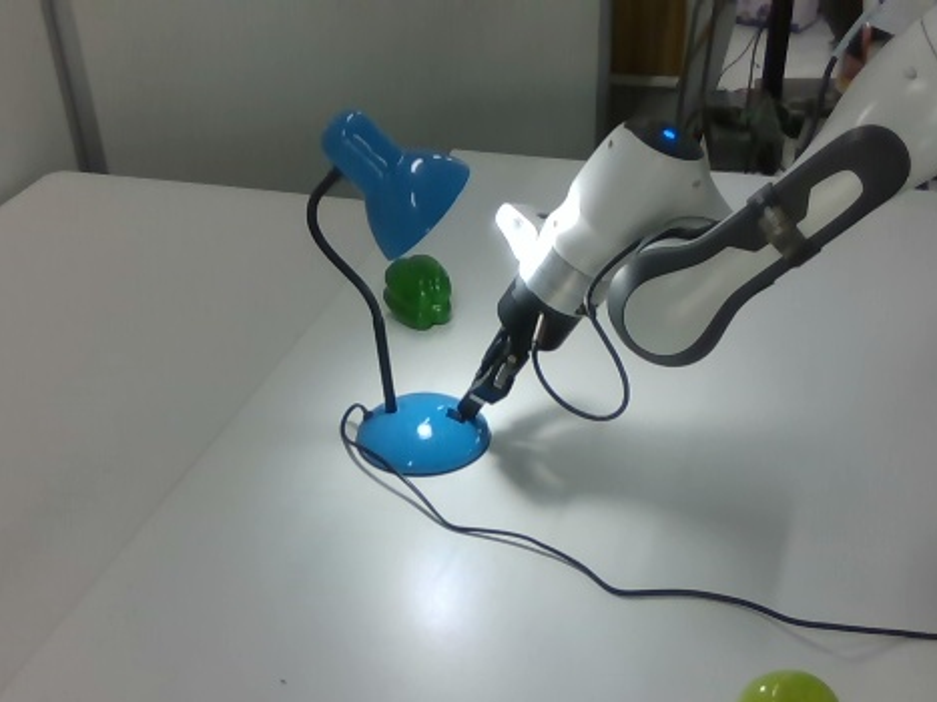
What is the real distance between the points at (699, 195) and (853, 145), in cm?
16.2
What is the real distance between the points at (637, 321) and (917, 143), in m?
0.244
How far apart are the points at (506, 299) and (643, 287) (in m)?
0.199
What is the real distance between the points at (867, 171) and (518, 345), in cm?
36.5
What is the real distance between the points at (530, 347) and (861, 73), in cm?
37.4
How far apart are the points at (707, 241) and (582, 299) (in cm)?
16.8
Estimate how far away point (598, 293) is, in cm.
110.3
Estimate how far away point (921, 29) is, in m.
0.901
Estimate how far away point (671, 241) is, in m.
1.006
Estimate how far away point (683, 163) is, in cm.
101.2
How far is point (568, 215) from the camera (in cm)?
107.1
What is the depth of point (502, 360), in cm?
116.1
